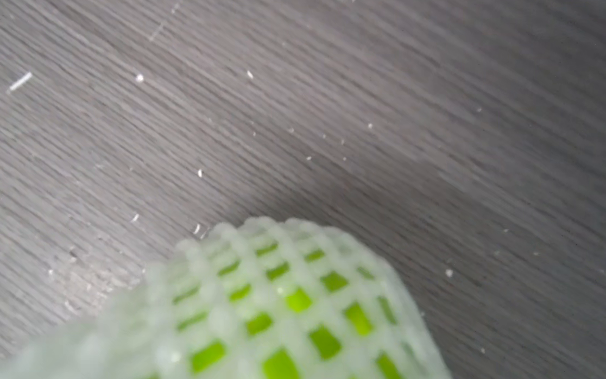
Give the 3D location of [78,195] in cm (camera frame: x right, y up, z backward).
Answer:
(-7.5, -0.2, -11.5)

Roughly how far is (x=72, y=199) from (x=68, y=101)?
0.030 m

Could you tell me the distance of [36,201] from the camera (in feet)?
0.376

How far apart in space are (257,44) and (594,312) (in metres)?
0.126

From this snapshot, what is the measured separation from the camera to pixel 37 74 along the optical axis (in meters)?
0.116

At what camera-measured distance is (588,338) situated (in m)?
0.113

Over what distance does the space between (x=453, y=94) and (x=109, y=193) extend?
4.40 inches

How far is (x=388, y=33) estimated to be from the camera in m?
0.117

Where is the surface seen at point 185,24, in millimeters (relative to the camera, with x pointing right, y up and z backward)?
(-38, 49, -117)

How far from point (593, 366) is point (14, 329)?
183mm

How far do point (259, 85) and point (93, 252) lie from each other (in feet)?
0.244

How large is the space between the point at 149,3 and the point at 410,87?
8.6cm

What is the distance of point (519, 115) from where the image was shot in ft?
0.379

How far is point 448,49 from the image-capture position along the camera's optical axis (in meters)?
0.117

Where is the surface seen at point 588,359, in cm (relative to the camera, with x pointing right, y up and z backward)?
(8.3, -4.7, -11.2)

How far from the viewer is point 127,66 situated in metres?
0.116

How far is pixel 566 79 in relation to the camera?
11.6 cm

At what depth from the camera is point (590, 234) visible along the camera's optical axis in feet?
0.374
